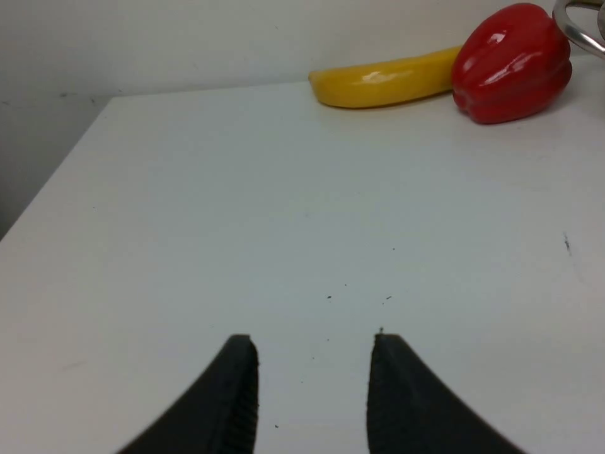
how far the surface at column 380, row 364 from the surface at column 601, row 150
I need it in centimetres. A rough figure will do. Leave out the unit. 37
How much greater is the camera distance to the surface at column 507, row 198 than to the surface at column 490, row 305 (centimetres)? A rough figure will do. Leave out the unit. 7
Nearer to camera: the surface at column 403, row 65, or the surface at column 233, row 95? surface at column 403, row 65
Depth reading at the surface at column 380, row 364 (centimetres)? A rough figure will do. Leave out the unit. 10
